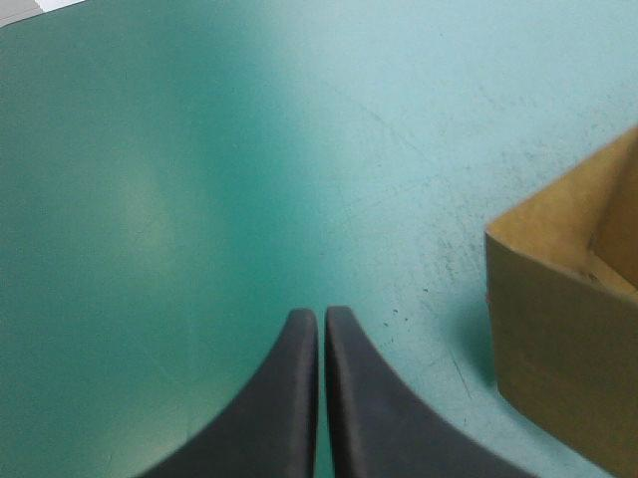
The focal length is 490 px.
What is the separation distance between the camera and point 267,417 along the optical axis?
73mm

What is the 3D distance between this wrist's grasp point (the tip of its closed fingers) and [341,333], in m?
0.021

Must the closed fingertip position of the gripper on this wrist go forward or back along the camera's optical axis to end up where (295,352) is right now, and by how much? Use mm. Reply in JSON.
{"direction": "back", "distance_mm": 26}

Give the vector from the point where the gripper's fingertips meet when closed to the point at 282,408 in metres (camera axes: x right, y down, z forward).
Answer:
(-0.006, -0.002, -0.045)

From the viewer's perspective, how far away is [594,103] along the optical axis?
1.448 feet

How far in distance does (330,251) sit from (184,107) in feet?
0.714

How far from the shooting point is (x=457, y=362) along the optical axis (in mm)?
383

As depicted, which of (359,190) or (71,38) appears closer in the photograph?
(359,190)

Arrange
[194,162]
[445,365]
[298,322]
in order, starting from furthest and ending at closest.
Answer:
[194,162] > [445,365] > [298,322]

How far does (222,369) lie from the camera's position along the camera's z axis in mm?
406

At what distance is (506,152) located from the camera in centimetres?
43.7

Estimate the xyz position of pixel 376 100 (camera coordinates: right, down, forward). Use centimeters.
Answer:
(5.9, -11.1, 47.5)

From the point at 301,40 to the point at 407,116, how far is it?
142mm

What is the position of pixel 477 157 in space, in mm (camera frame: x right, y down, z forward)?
(144, -50, 439)

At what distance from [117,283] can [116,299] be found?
0.048 ft

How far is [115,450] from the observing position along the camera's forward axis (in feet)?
1.301

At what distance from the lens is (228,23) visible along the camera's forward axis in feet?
1.756

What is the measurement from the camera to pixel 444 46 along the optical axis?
486mm

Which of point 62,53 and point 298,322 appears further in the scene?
point 62,53

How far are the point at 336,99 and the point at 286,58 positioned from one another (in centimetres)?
7.4

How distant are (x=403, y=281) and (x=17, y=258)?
360 millimetres

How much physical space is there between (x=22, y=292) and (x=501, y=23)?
520 mm

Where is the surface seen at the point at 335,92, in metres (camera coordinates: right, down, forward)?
(0.020, -0.121, 0.485)

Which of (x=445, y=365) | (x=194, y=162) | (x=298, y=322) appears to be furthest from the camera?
(x=194, y=162)

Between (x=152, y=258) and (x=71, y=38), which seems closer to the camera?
(x=152, y=258)

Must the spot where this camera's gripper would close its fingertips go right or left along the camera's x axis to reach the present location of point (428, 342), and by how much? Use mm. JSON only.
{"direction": "right", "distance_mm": 88}

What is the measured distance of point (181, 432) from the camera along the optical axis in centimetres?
39.4
